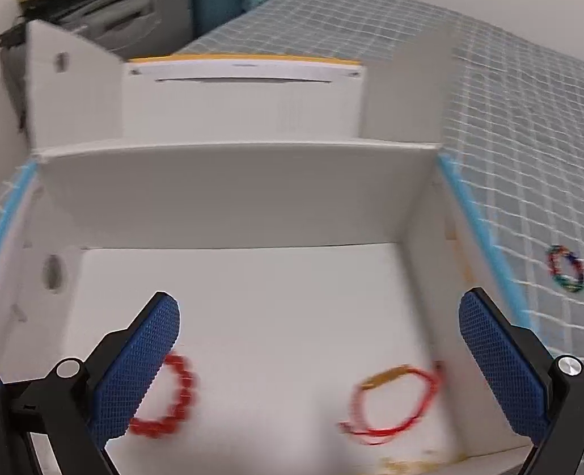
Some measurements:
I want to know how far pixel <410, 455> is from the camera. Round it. Roughly 8 inches
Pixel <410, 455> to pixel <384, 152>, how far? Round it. Roughly 9 inches
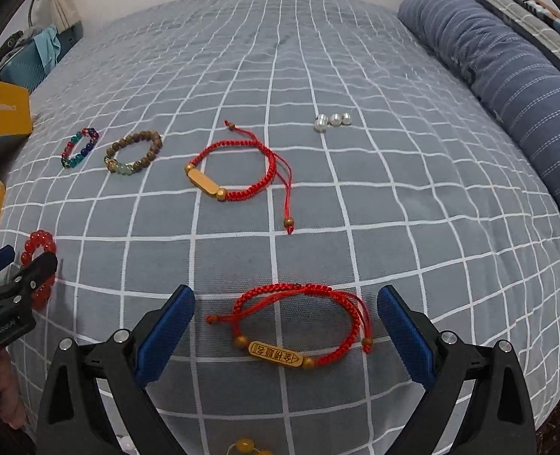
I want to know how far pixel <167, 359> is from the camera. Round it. Roughly 3 inches
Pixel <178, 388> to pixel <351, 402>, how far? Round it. Roughly 4 inches
